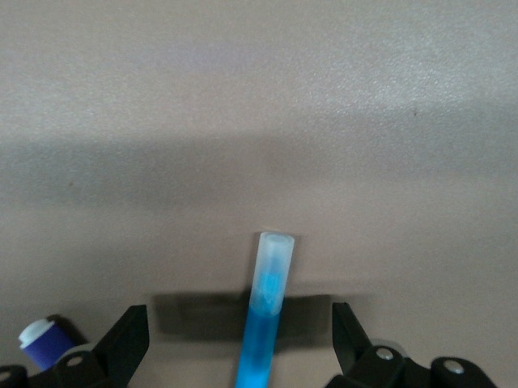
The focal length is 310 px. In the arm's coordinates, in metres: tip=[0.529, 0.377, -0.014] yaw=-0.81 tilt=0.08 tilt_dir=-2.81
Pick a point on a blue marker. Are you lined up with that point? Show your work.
Blue marker: at (264, 322)
Spot straight below the gripper: (240, 309)
Gap right in the image: about 0.013 m
Gap up in the image: about 0.006 m (measured in the arm's xy plane; from this camera angle, the point appears below the landing spot)
Image right, in the arm's axes = (cos(yaw), sin(yaw)) = (cos(-0.81), sin(-0.81)) = (0.689, -0.724)
Image up, in the arm's axes = (-sin(yaw), cos(yaw)) = (0.724, 0.689)
Move = gap right * image right + gap up * image up = 0.013 * (0.689, -0.724) + 0.006 * (0.724, 0.689) = (0.013, -0.005) m
Target = tip + move = (0.529, 0.377) + (0.013, -0.005) = (0.542, 0.372) m
Length of the move = sqrt(0.013^2 + (-0.005)^2) = 0.014 m
Lined up (within 0.02 m)? 0.014 < 0.02, so yes
